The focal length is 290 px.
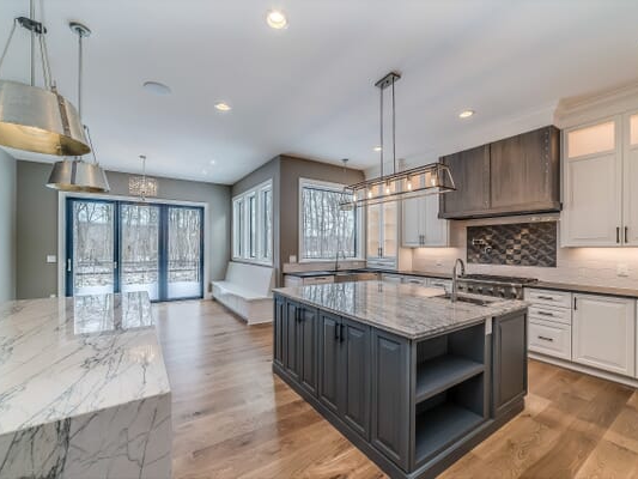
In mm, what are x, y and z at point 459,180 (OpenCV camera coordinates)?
(2060, -868, 4250)

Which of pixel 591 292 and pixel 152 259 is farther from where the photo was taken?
pixel 152 259

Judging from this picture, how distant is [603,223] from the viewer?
3094 millimetres

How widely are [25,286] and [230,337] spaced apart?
14.1ft

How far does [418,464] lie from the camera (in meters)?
1.70

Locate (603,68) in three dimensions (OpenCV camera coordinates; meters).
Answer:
(2.56, -1.53, 2.57)

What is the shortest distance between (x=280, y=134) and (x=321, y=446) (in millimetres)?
3686

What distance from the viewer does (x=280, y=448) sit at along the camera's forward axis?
2.02 meters

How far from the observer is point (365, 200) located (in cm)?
296

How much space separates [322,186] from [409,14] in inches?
146

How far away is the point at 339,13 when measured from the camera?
6.51 ft

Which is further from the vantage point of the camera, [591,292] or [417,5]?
[591,292]

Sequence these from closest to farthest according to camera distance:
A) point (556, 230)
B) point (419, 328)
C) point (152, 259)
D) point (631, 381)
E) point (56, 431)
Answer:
point (56, 431) < point (419, 328) < point (631, 381) < point (556, 230) < point (152, 259)

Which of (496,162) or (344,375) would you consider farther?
(496,162)

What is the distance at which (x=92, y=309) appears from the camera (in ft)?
7.38

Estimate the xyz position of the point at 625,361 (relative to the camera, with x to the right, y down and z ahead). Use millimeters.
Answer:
(2975, 1179, 2775)

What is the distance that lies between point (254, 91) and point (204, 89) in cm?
50

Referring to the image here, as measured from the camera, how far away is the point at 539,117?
339 cm

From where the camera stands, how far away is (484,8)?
1940 millimetres

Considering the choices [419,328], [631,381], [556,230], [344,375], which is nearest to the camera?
[419,328]

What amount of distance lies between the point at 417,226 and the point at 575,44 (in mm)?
3122

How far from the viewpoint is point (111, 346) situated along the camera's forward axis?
56.6 inches

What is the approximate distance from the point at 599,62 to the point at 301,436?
394 centimetres
